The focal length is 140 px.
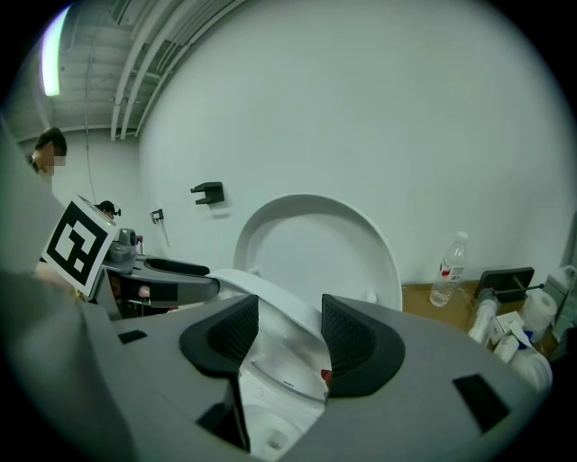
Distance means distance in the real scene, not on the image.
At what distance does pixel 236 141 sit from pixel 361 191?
1.800 feet

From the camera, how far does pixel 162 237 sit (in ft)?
4.154

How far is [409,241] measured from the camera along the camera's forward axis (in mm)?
338

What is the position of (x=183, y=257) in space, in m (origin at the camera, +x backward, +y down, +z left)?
(-1.081, 0.266, 0.995)

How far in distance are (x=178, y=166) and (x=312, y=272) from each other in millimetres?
1136

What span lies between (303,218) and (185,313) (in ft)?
0.699

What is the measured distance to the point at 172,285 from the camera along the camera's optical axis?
0.327ft

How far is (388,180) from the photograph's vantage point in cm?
33.1

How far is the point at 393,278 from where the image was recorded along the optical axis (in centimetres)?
15.2

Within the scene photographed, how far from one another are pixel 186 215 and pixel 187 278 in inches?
39.42

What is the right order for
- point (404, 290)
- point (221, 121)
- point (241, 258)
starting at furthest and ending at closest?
point (221, 121)
point (404, 290)
point (241, 258)

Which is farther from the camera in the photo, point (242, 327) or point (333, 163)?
point (333, 163)

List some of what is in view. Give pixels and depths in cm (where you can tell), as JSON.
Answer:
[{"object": "lid", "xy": [315, 244], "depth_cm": 23.7}, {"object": "seat", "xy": [279, 295]}]

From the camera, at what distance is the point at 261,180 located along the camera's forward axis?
1.695 feet

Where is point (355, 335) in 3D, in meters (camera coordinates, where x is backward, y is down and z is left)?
(-0.063, 0.062, -0.039)

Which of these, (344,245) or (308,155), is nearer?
(344,245)

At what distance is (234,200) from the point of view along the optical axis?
606 millimetres

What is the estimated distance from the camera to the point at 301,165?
0.434 m
